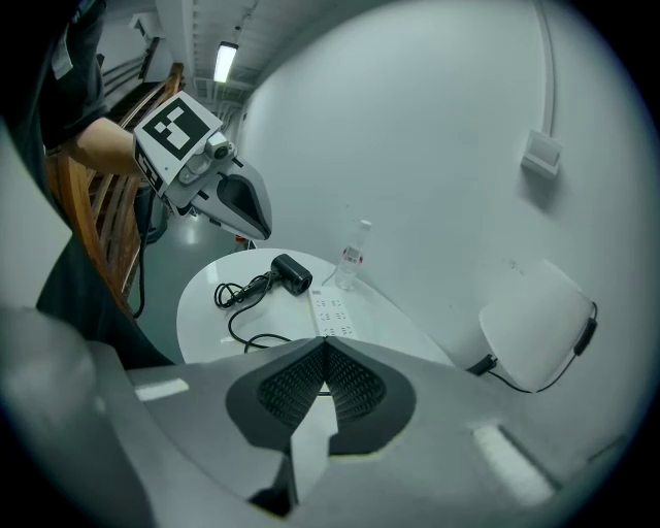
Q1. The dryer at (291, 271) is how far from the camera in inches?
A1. 16.6 inches.

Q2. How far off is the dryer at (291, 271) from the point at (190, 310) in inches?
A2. 10.8 inches.

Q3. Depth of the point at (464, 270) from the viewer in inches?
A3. 13.1 inches.

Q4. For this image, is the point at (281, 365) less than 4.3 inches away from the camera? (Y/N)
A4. Y.

